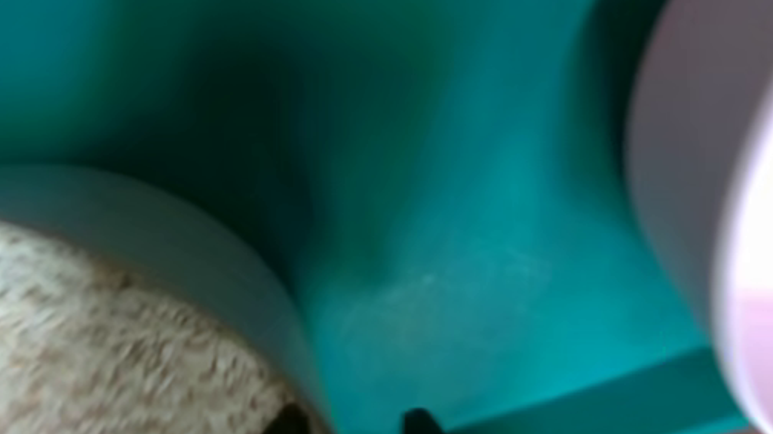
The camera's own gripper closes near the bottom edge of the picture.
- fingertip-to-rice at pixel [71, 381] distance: 67 mm
